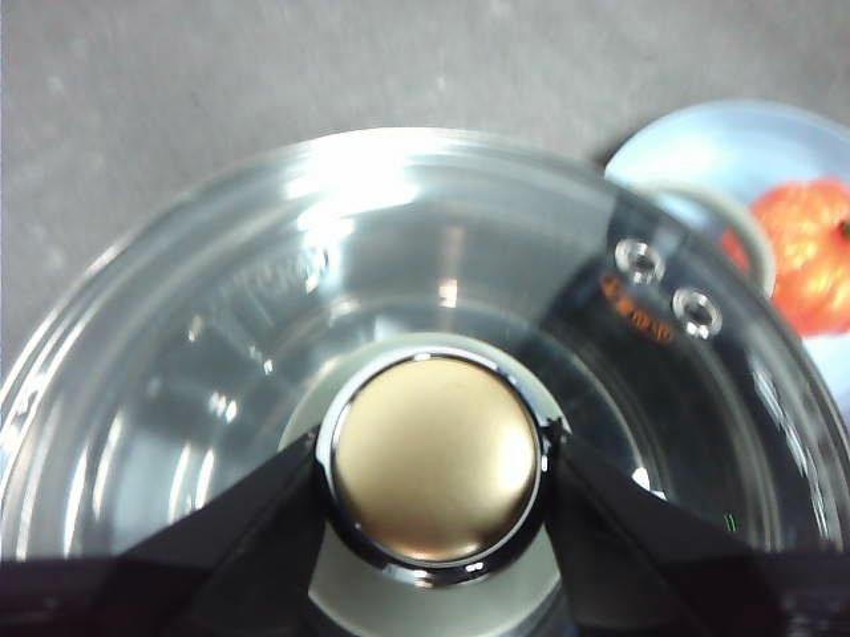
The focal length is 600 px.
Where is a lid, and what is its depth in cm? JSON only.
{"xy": [214, 337], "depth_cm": 20.4}
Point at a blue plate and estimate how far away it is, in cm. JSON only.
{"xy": [739, 149], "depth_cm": 37.5}
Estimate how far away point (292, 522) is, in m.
0.100
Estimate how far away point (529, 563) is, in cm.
12.2
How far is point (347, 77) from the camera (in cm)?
39.5
